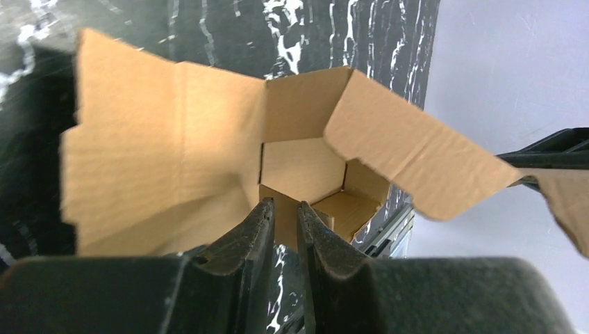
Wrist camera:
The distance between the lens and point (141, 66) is 12cm.
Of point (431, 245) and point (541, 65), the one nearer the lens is point (541, 65).
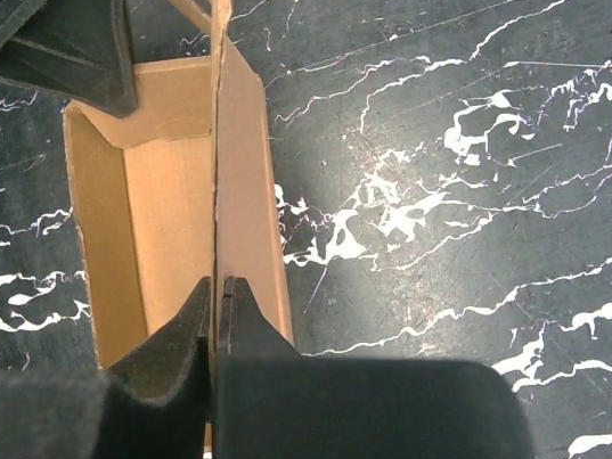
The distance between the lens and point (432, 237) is 28cm.
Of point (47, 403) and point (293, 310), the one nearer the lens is point (47, 403).
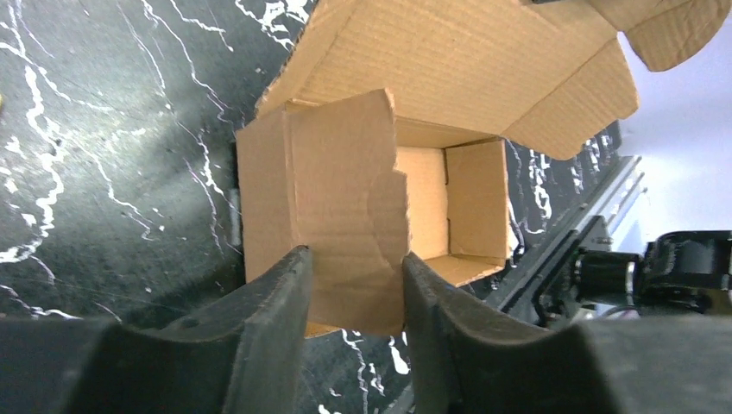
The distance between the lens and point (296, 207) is 15cm.
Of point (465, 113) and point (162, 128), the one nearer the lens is point (162, 128).
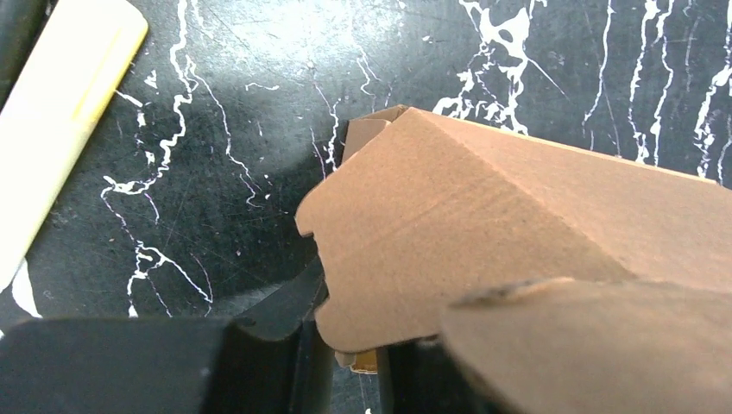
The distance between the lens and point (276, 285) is 18cm.
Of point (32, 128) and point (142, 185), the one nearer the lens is point (32, 128).
